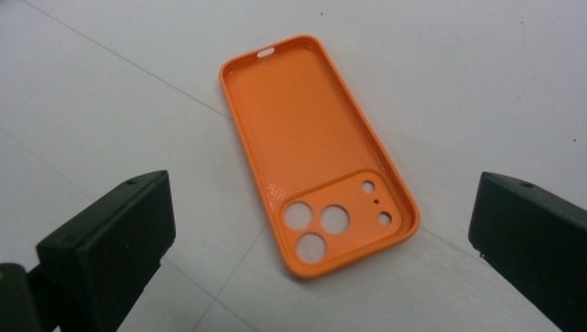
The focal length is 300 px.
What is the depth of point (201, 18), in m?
0.243
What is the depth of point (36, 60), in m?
0.238
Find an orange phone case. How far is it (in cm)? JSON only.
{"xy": [323, 168], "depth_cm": 18.3}
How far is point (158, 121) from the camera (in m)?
0.207
